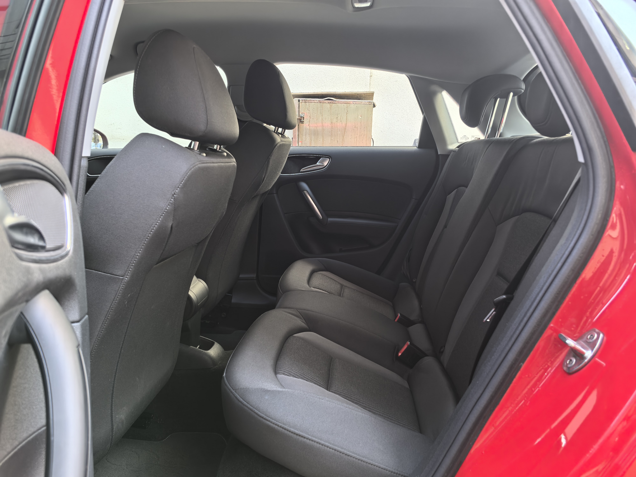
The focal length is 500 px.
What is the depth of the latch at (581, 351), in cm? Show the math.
Edges: (602, 332), (565, 371)
Actual span: about 7.4 cm
Span in pixels = sqrt((602 - 565)^2 + (371 - 332)^2) = 54 px
Distance from the camera = focal length * actual span / span in pixels = 500 * 7.4 / 54 = 68.5 cm
